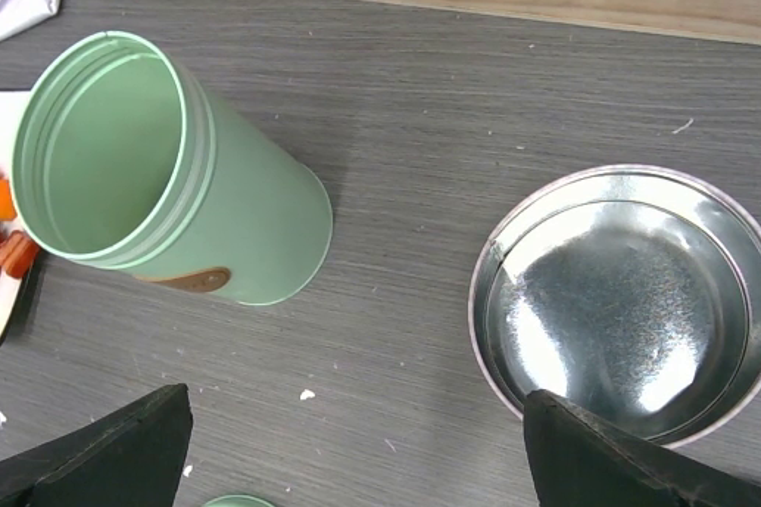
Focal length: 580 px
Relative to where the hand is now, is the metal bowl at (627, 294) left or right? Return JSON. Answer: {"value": "right"}
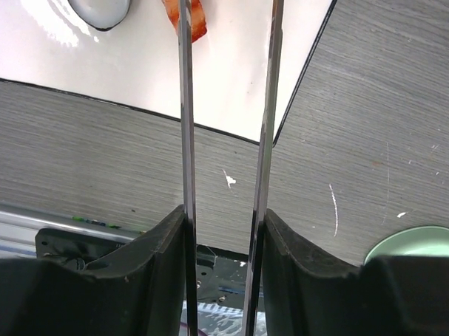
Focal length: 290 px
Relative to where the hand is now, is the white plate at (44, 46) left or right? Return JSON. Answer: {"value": "left"}
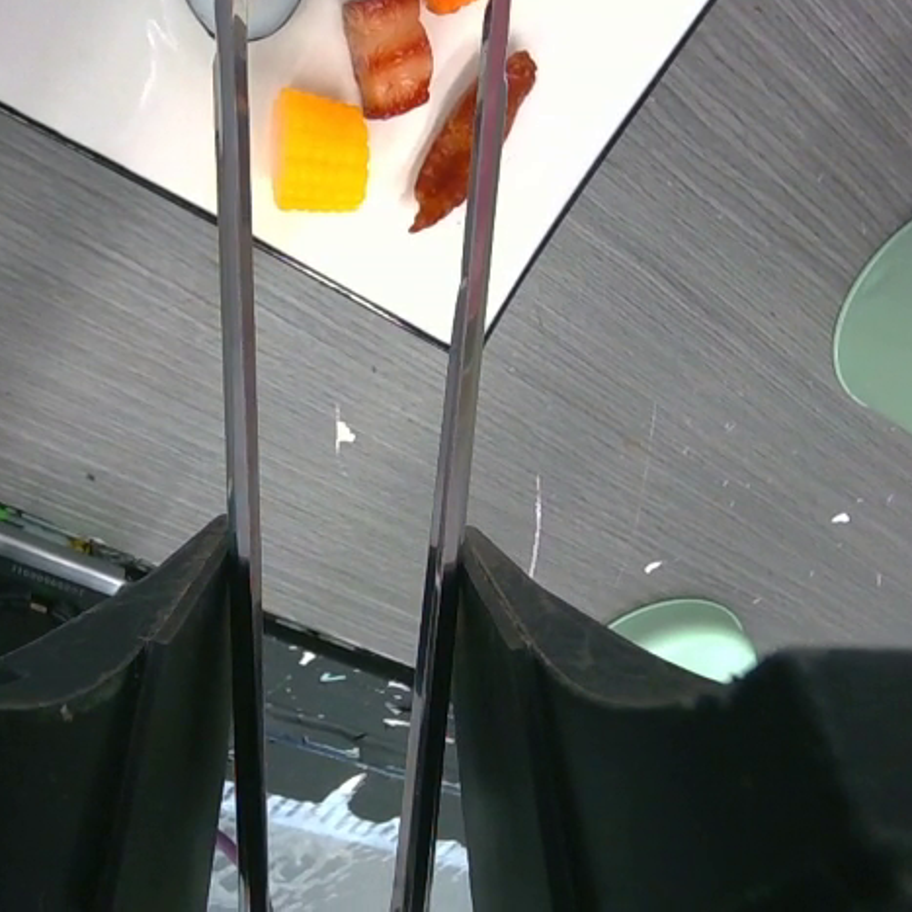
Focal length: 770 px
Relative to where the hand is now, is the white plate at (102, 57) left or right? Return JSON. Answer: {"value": "left"}
